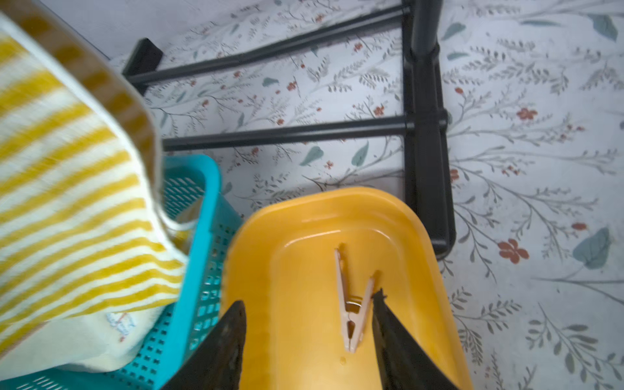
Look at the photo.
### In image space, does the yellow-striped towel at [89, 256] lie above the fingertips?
Yes.

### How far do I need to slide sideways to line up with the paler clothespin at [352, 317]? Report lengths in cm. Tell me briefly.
From here, 3.7 cm right.

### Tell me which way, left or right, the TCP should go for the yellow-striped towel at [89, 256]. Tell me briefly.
From what I can see, left.

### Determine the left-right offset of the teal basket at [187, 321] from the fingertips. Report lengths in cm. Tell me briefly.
7.9 cm left or so.

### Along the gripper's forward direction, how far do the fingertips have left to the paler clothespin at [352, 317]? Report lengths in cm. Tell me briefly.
Close to 6.5 cm.

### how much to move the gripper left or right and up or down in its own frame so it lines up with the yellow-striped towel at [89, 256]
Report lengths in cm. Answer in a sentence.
Go 18.8 cm left and 4.1 cm down.

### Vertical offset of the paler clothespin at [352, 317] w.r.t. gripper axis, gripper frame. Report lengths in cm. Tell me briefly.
Should be 9.4 cm down.

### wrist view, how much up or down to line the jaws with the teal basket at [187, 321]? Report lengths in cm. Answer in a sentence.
You need 4.4 cm down.

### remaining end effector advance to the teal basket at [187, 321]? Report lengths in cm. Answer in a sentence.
It's 2.7 cm.

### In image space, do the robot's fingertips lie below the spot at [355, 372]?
No.

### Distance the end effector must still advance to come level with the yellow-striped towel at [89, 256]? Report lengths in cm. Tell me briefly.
Close to 7.8 cm.

